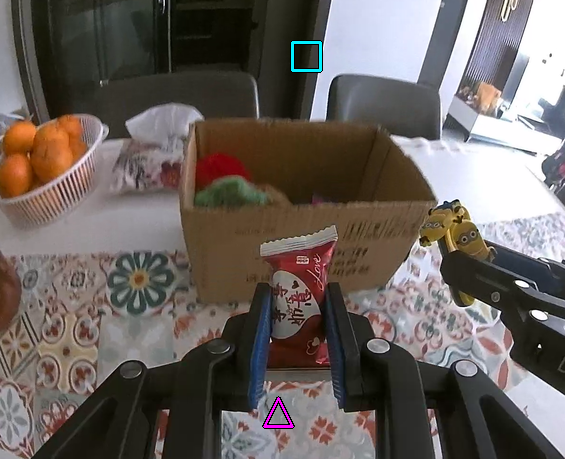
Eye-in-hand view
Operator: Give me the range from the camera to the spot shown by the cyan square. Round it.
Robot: 1.25 m
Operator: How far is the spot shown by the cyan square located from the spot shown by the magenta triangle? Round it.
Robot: 1.45 m
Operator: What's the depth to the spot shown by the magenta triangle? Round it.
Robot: 0.25 m
